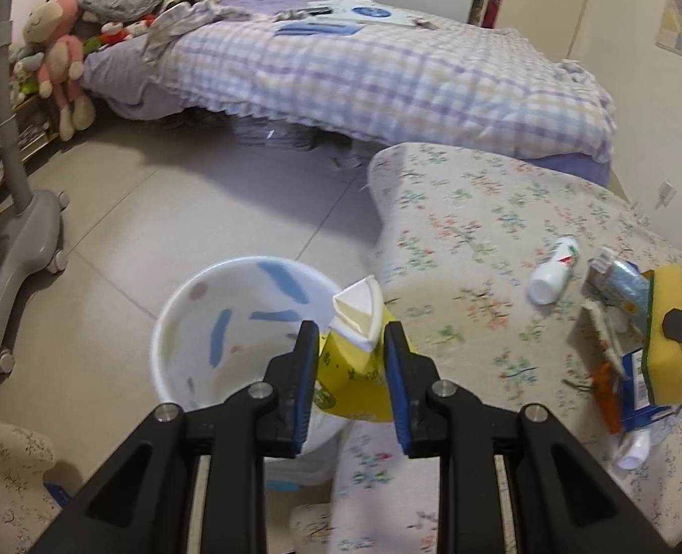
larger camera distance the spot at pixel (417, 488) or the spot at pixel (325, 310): The spot at pixel (325, 310)
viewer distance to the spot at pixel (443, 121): 0.471 m
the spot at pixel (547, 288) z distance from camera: 0.250 m
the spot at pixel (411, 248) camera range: 0.307 m
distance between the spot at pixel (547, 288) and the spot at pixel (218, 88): 0.755 m
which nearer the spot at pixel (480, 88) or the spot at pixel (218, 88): The spot at pixel (480, 88)
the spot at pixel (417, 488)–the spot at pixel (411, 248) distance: 0.222 m
